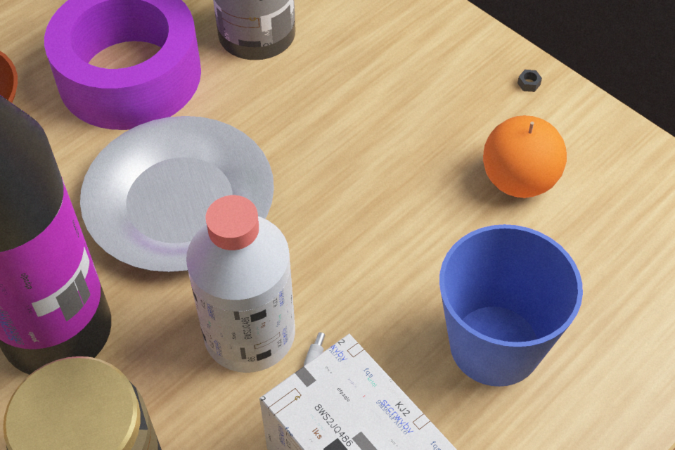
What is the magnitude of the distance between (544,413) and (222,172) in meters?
0.294

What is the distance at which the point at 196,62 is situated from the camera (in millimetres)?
830

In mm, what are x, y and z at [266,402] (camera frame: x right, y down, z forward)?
(-41, 102, 605)

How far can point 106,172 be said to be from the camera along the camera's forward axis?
78.1cm

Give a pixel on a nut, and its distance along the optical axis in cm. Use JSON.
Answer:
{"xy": [531, 76], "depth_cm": 84.5}

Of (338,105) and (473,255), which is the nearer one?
(473,255)

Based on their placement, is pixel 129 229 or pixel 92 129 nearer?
pixel 129 229

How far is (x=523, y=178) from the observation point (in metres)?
0.744

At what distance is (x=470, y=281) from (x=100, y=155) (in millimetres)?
293

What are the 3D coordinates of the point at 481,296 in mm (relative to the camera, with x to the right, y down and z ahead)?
(98, 48, 714)

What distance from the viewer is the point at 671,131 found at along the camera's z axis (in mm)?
1232

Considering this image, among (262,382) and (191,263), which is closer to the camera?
(191,263)

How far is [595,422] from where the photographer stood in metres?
0.679

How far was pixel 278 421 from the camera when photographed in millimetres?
600

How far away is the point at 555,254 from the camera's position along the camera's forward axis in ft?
2.180

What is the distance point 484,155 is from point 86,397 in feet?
1.108

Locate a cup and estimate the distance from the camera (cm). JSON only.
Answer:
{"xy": [507, 301], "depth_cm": 71.7}

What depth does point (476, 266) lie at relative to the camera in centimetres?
68.9

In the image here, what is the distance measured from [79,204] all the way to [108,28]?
0.163m
